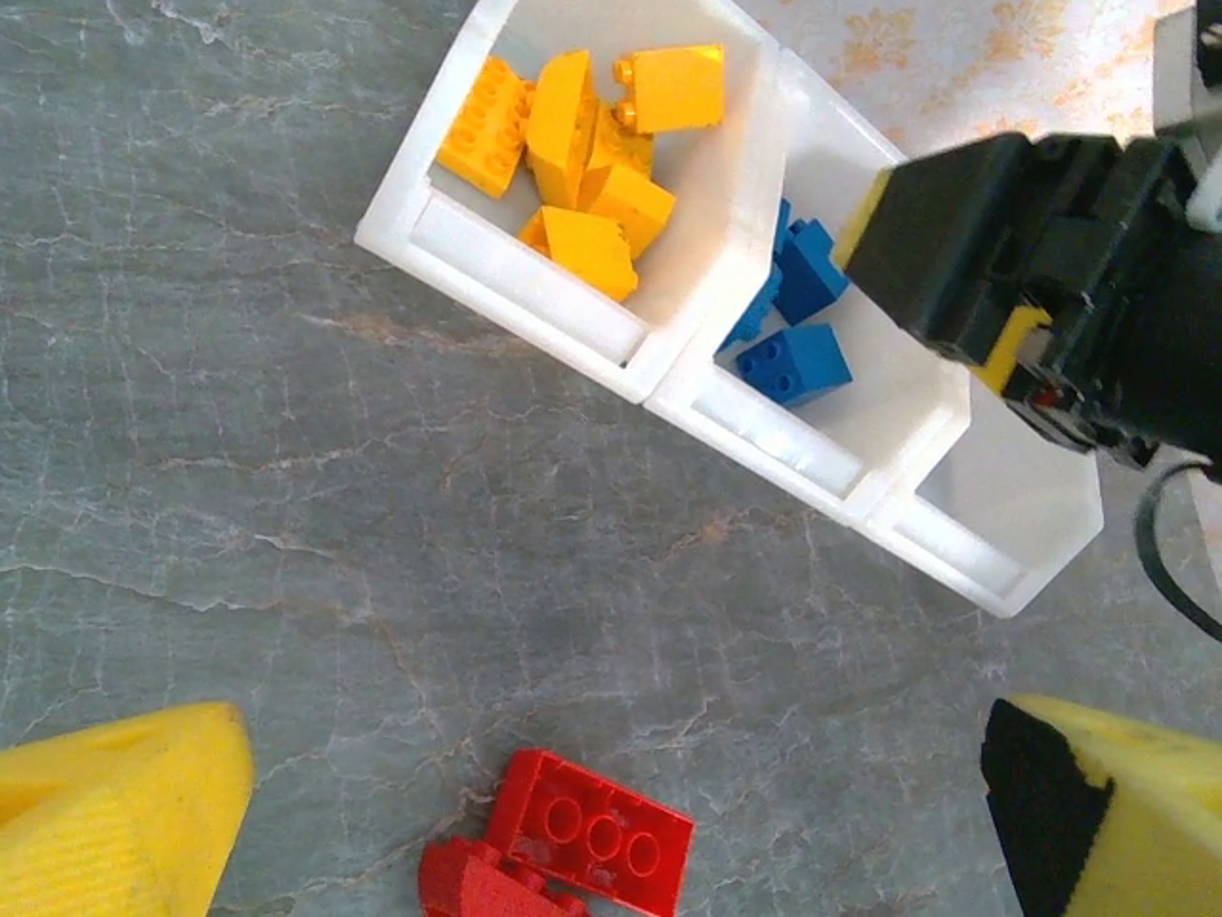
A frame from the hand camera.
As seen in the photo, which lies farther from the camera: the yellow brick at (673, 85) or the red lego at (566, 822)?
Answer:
The yellow brick.
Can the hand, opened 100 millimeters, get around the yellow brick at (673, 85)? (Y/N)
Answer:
Y.
